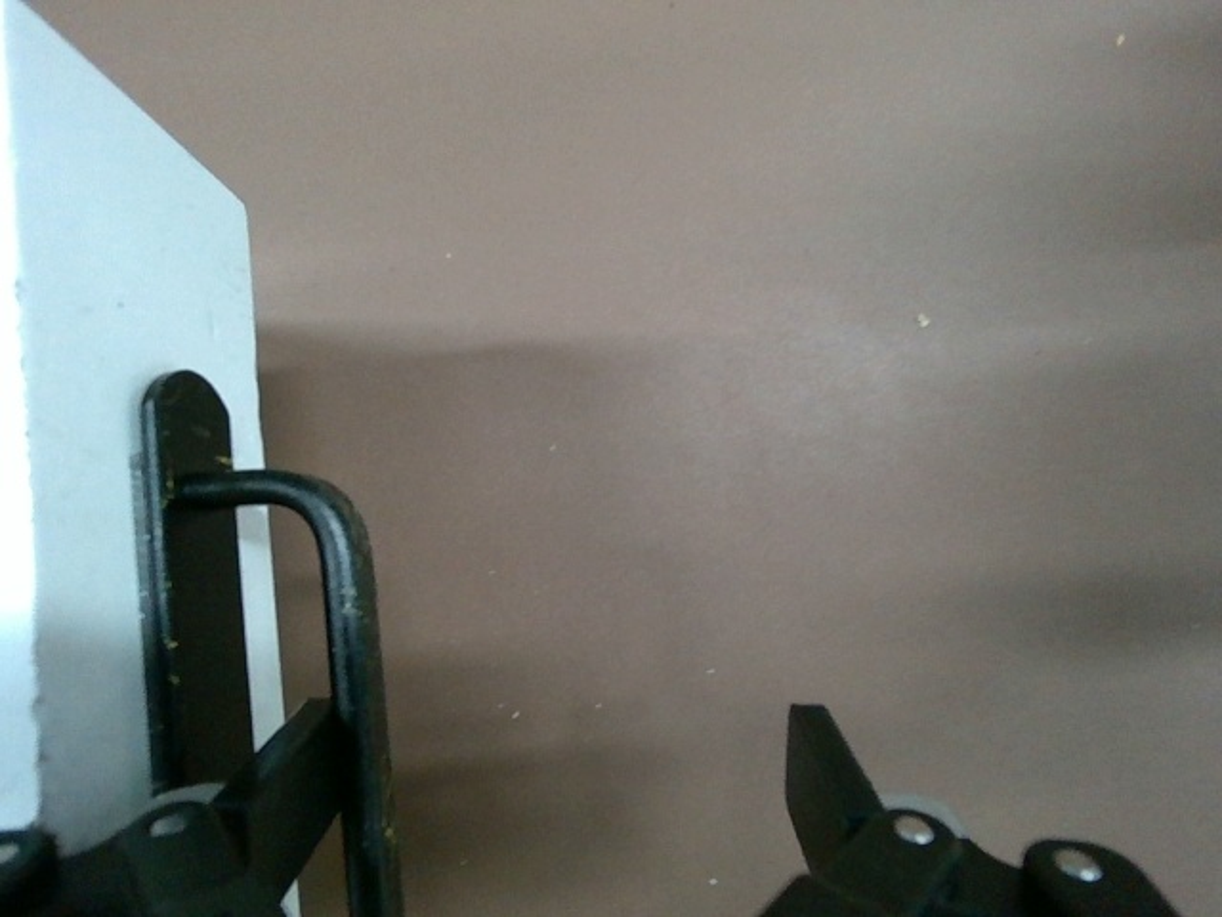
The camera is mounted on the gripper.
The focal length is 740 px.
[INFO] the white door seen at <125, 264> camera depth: 151 mm
